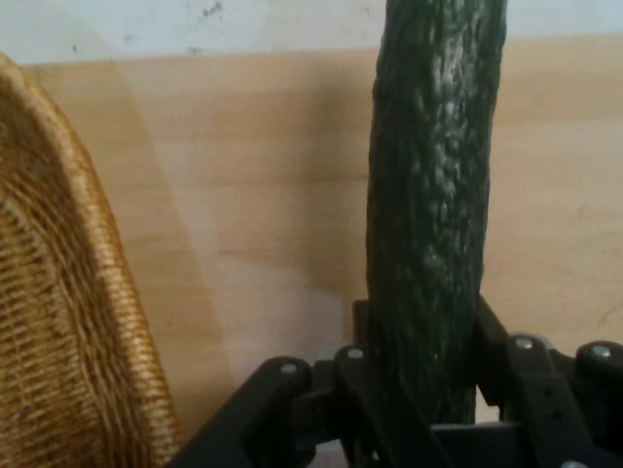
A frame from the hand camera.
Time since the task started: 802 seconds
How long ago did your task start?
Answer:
My task started 802 seconds ago.
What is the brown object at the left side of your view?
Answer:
Basket
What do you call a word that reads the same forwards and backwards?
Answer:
A palindrome
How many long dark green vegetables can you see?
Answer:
Just one
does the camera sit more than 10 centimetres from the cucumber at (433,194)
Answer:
Yep.
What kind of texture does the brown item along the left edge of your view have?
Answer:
Woven
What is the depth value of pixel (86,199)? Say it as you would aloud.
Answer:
Nineteen centimetres.
